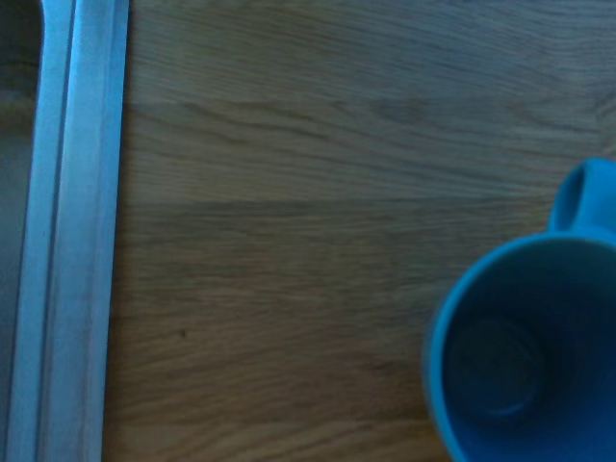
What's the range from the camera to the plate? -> No plate in view, so I can't say.
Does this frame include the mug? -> Yep.
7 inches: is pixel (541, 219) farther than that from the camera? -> Yep.
